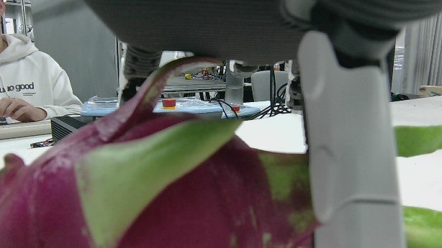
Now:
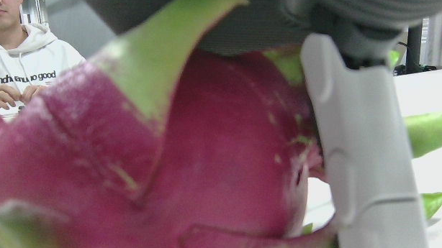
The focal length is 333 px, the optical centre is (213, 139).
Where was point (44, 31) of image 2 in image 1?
[25, 42]
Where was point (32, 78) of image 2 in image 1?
[9, 89]
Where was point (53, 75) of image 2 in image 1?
[31, 87]
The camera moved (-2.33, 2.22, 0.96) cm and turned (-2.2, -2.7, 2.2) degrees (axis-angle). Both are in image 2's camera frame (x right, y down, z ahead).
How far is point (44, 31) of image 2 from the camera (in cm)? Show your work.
Match in image 1: (25, 42)
Lens distortion: small
Corrected for the turn = (25, 42) rotated by (2.2, 2.7, -2.2) degrees = (39, 38)
Parallax in y = 38 - 31 = 7 px, too small to triangulate
Estimated depth ≈ 130.5 cm
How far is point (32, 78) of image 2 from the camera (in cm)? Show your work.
Match in image 1: (9, 89)
Lens distortion: small
Corrected for the turn = (9, 89) rotated by (2.2, 2.7, -2.2) degrees = (27, 85)
Parallax in y = 85 - 78 = 7 px, too small to triangulate
Estimated depth ≈ 120.8 cm
